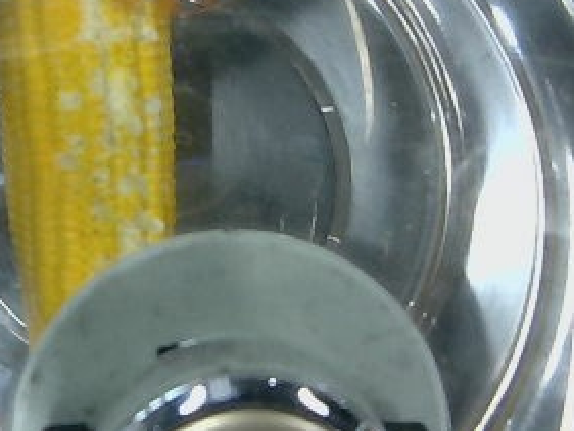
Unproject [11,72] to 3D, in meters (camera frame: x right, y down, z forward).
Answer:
(-0.074, -0.038, 0.247)

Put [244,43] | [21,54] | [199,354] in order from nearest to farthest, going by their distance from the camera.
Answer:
1. [199,354]
2. [21,54]
3. [244,43]

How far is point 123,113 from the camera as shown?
25.5 cm

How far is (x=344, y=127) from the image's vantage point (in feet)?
0.940

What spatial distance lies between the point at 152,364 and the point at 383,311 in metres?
0.040

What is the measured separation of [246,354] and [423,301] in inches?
5.73

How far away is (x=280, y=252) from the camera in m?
0.162

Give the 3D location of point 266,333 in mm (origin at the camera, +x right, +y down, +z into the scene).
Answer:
(-4, 19, 158)

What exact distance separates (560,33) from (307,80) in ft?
0.249

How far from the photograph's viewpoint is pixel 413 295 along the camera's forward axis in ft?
0.945

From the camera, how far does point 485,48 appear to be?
0.250 meters

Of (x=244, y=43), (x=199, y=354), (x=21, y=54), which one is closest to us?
(x=199, y=354)

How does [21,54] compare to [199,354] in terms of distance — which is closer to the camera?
[199,354]

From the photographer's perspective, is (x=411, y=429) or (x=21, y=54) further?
(x=21, y=54)

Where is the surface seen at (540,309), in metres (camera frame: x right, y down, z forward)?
(0.065, 0.024, 0.260)

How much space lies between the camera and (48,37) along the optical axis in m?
0.243

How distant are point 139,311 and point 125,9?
0.373 feet

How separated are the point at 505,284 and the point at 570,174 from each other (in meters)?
0.036

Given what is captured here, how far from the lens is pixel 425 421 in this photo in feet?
0.547

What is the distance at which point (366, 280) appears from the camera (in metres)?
0.165

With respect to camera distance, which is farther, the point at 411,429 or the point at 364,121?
the point at 364,121

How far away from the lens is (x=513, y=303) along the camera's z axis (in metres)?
0.265

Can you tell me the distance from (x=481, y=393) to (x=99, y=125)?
0.408 ft
